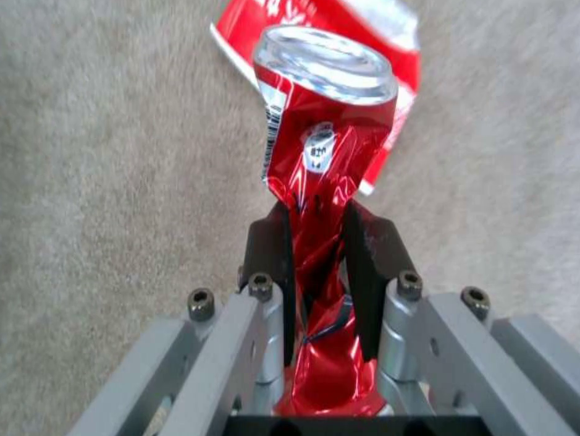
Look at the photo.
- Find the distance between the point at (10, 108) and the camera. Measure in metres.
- About 0.251 m.
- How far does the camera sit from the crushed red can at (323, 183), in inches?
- About 4.6 in.
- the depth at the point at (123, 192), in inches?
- About 10.2 in.
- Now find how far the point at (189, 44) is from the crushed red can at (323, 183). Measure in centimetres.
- About 20.3 cm.
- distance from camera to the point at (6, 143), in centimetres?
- About 25.1 cm.
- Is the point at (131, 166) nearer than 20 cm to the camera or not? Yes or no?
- No.
